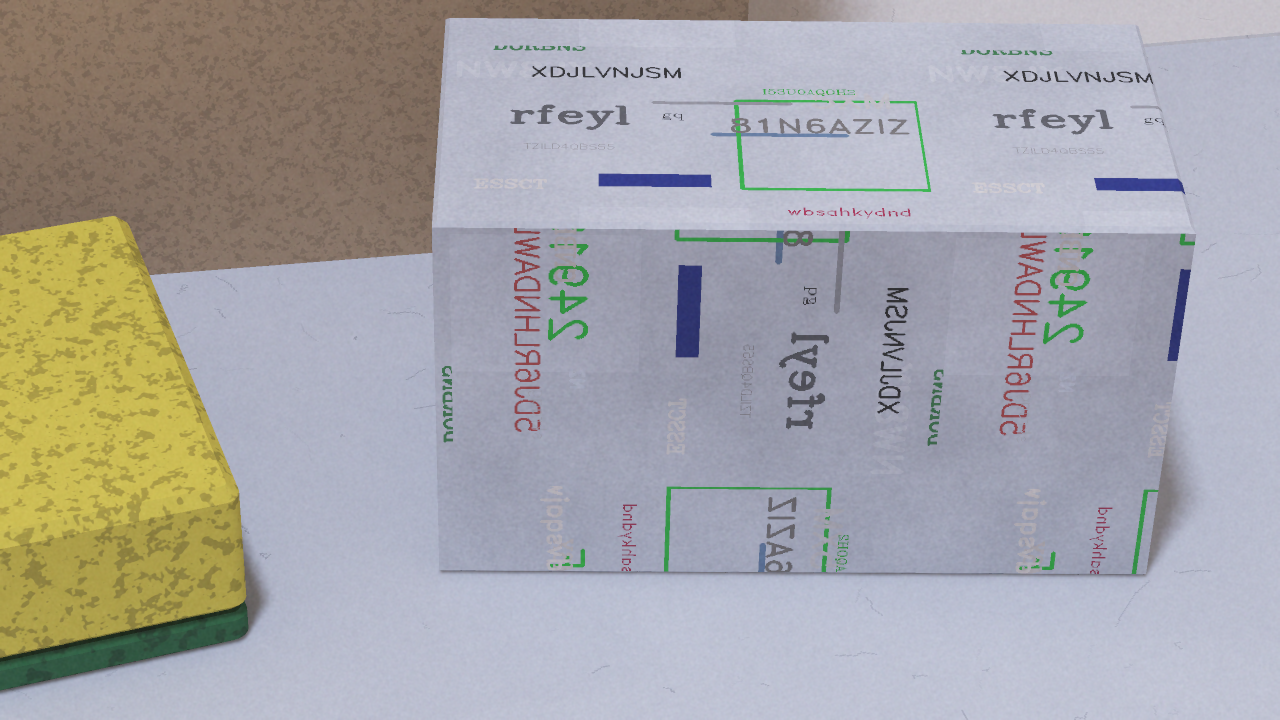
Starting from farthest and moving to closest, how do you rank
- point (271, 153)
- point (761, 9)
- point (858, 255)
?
point (761, 9) → point (271, 153) → point (858, 255)

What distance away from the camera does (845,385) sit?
0.522 metres

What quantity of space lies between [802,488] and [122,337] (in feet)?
0.388

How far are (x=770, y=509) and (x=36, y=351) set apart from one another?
0.127 meters

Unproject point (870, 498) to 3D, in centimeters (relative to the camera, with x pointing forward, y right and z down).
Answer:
(53.6, 3.9, 2.3)

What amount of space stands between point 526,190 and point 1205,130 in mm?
207

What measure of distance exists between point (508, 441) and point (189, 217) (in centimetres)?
11.0

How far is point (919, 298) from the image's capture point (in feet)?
1.679

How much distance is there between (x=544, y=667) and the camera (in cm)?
52.5

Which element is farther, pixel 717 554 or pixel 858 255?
pixel 717 554

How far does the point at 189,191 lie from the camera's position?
605 millimetres

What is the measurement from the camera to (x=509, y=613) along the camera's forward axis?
21.11 inches

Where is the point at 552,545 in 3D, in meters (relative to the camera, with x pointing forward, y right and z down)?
(0.541, -0.015, 0.031)

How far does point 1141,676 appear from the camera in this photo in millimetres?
527

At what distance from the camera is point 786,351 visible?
518mm

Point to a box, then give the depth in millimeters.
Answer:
(802, 296), 511 millimeters

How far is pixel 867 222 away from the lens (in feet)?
1.655

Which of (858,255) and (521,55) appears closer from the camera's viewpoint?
(858,255)
